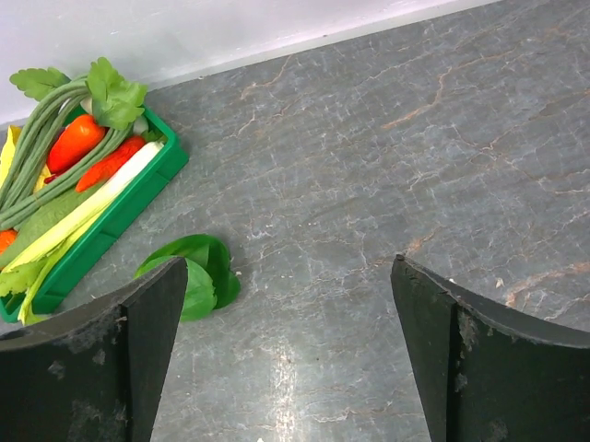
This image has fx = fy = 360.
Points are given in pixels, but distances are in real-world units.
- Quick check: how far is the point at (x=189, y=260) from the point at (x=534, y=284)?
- Measured in 3D, the distance from the point at (x=189, y=260) to the point at (x=534, y=284) is 38.1 cm.
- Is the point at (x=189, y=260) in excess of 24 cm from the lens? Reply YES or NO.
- YES.
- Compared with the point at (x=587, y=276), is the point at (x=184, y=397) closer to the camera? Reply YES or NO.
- NO.
